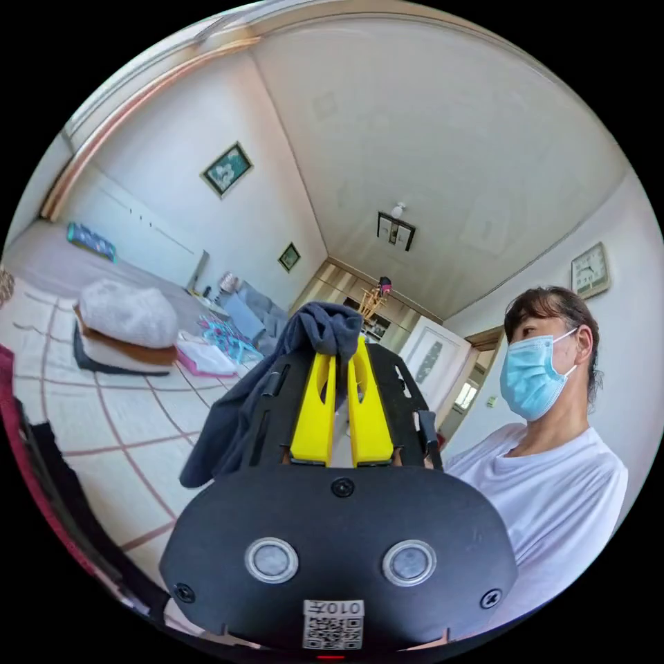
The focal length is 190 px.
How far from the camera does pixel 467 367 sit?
314.9 cm

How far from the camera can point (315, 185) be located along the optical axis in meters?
3.152

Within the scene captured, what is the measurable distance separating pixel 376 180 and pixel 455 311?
3770 millimetres

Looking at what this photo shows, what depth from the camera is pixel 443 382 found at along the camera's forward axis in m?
3.153

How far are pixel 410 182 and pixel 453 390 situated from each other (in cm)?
352.2

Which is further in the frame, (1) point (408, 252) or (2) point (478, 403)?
(1) point (408, 252)

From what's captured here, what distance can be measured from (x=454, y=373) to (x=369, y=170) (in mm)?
3703

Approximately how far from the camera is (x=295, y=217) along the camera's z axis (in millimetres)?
3747

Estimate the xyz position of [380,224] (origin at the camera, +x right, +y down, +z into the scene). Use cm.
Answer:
(88.8, -215.4, 323.6)

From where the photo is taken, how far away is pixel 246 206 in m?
2.609

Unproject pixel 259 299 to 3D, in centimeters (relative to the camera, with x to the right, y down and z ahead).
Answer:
(-159.6, -83.2, 392.9)

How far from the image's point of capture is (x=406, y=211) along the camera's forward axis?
2.697m

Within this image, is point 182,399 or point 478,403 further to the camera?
point 478,403

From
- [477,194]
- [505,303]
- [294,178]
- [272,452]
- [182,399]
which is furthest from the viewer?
[294,178]

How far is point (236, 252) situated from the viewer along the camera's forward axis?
10.056 ft

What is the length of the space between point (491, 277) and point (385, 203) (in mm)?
2310

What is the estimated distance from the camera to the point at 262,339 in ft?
11.397

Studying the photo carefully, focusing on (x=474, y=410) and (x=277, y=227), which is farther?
(x=277, y=227)

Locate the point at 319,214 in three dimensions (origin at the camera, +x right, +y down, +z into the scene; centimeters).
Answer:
(-32.3, -292.4, 401.2)

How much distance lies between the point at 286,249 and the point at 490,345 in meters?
4.652

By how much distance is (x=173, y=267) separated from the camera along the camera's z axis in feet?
6.908

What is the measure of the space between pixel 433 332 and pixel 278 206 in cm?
384.0

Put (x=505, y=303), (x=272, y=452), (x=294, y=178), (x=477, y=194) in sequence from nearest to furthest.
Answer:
(x=272, y=452), (x=477, y=194), (x=505, y=303), (x=294, y=178)
